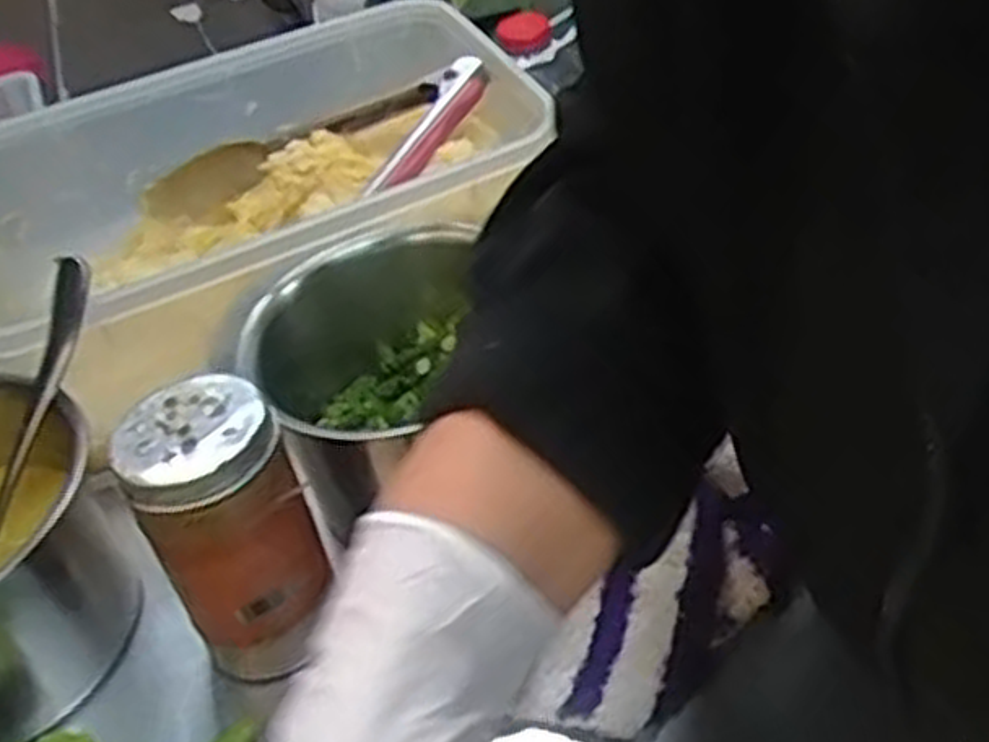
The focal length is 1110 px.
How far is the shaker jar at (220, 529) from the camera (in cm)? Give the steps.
Edge pixels: (163, 388), (296, 671)
Real span ≈ 12.3 cm
Span in the image = √((296 - 163)² + (671 - 388)²) = 313 px
Depth = focal length · real span / span in the image = 1110 · 12.3 / 313 = 43.6 cm
